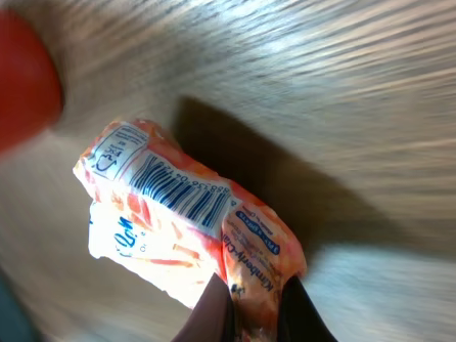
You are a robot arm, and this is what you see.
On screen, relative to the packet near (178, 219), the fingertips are lower.
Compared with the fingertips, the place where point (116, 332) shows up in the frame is lower.
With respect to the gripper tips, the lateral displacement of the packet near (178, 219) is 20 mm left.
